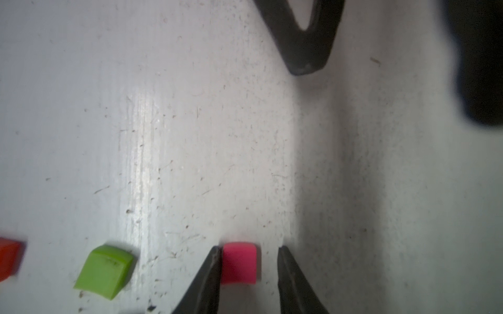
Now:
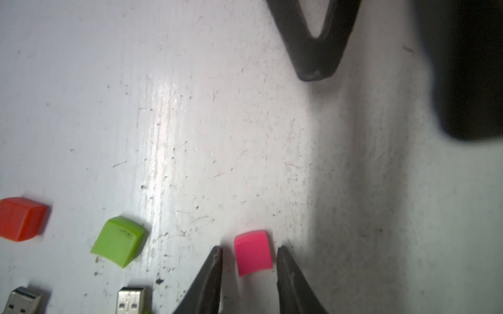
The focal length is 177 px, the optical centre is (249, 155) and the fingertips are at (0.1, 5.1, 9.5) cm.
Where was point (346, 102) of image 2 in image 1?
[324, 112]
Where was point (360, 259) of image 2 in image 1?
[348, 260]
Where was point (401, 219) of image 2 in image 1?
[382, 217]
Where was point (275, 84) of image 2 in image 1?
[257, 99]
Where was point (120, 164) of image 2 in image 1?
[102, 190]
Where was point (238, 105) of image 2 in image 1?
[222, 120]
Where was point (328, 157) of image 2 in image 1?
[312, 165]
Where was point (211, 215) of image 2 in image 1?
[201, 233]
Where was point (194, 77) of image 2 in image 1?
[176, 96]
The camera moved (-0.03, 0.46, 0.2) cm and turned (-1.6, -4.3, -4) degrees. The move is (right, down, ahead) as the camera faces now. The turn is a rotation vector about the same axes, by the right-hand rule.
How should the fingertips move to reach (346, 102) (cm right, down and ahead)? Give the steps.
Match in image 1: (324, 112)
Lens distortion: small
With the camera's turn undone = (324, 112) rotated by (1.6, 4.3, 4) degrees = (344, 111)
Shift in y = 111 - 102 = 9 px, too small to triangulate
Depth: about 10.6 cm
Right of the camera: about 5.8 cm
Down from the camera: about -3.0 cm
Offset = (right, down, depth) - fingertips = (5.8, -3.0, 10.6) - (0.1, 5.1, 9.5) = (5.7, -8.1, 1.1) cm
Would the fingertips close on that exact spot? no
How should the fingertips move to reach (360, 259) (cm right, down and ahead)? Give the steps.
Match in image 1: (348, 260)
Lens distortion: small
With the camera's turn undone = (348, 260) rotated by (1.6, 4.3, 4) degrees = (357, 265)
Shift in y = 265 - 259 = 6 px, too small to triangulate
Depth: about 10.2 cm
Right of the camera: about 6.4 cm
Down from the camera: about 5.6 cm
Offset = (right, down, depth) - fingertips = (6.4, 5.6, 10.2) - (0.1, 5.1, 9.5) = (6.3, 0.5, 0.7) cm
Would the fingertips close on that exact spot? no
